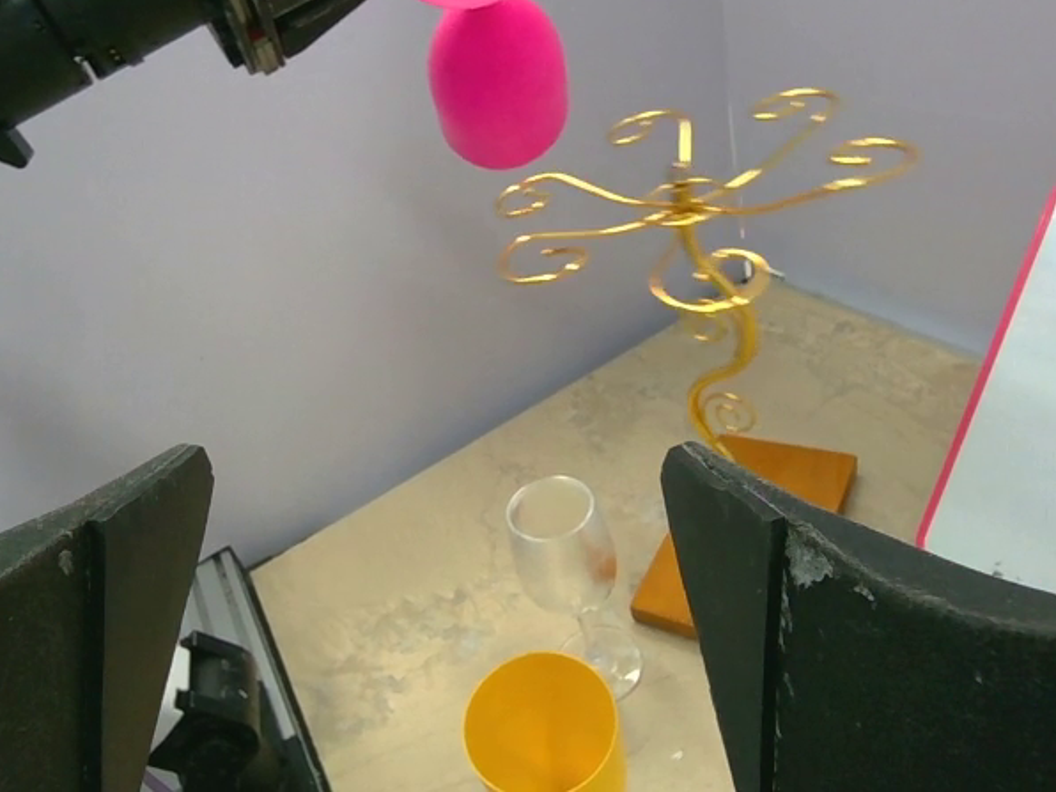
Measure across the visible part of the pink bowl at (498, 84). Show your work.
Actual size ≈ 7.1 cm
Edges: (434, 102), (564, 67)
Size in pixels = sqrt((564 - 434)^2 + (102 - 67)^2) = 135 px
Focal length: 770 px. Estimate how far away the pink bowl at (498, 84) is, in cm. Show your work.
Distance from the camera = focal length * actual size / size in pixels = 770 * 7.1 / 135 = 40.5 cm
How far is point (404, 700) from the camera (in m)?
0.630
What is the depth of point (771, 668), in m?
0.103
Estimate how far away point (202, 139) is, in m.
0.664
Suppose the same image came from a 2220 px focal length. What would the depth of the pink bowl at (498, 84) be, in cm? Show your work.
Distance from the camera = focal length * actual size / size in pixels = 2220 * 7.1 / 135 = 116.8 cm
